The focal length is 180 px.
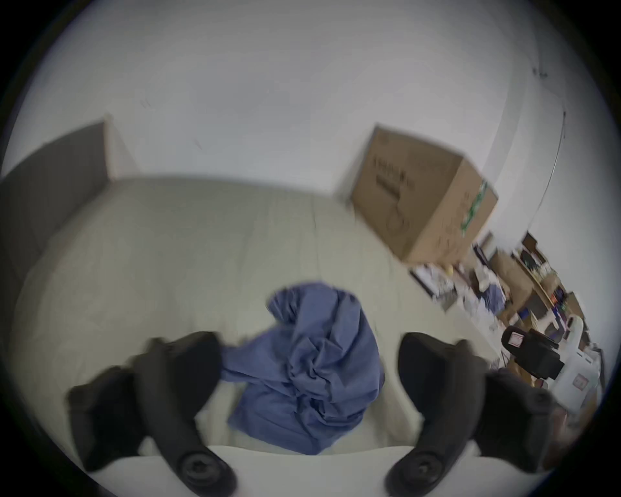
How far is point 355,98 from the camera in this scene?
2.444 ft

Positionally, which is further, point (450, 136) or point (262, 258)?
point (450, 136)

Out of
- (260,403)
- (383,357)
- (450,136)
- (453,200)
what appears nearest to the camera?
(260,403)

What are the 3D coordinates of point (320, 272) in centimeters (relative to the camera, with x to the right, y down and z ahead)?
(2.8, 6.6, 51.9)

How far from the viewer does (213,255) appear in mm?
439

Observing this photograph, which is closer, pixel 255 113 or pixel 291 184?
pixel 255 113

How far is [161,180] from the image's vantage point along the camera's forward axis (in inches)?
26.17

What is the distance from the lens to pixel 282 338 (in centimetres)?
31.3

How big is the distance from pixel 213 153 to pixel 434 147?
102.8cm

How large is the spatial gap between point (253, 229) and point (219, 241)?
125mm

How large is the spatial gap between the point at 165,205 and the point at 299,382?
70.1cm

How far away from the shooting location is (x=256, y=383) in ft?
0.794

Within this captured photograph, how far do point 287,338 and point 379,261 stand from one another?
1.573 feet

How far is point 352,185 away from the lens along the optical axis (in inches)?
43.60

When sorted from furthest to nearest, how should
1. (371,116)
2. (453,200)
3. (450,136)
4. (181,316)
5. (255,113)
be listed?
(450,136) → (371,116) → (255,113) → (453,200) → (181,316)

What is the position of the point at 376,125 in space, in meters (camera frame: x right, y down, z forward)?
(0.382, -0.722, 0.865)

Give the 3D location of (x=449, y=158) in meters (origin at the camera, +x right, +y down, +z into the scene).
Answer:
(0.511, -0.334, 0.496)

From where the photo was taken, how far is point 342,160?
0.986m

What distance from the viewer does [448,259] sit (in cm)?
78.8

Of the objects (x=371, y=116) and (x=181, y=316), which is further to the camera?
(x=371, y=116)

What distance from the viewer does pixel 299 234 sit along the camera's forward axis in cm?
63.6

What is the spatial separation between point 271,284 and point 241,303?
91mm

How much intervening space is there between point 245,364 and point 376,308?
365 millimetres
